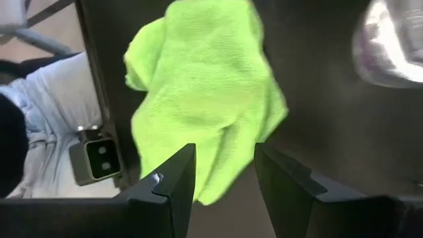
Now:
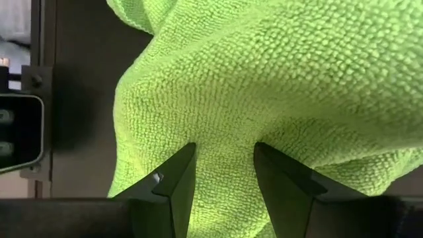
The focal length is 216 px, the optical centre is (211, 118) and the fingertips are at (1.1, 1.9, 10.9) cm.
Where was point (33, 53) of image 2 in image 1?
[103, 120]
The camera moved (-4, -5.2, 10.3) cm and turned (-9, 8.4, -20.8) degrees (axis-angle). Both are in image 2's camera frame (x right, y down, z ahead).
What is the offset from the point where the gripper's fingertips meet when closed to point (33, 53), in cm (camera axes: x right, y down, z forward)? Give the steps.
Same point in image 1: (103, 120)
Lens distortion: small
Corrected for the turn = (103, 120) rotated by (9, -8.4, 20.8) degrees = (71, 36)
Parallax in x = 71 - 33 = 38 px
Pixels from centre = 71 - 211 = -140 px
Depth = (focal length · move right - pixels from centre · move ahead) / parallax = (216 · (-4) - (-140) · 10.3) / 38 = (-864 - (-1442)) / 38 = 578 / 38 = 15.2 cm
Right of the camera ≈ -12.7 cm
Down from the camera ≈ -4.6 cm
Offset = (right, down, depth) - fingertips = (-12.7, -4.6, 15.2) - (1.1, 1.9, 10.9) = (-13.8, -6.5, 4.3) cm
Between the fingers? no
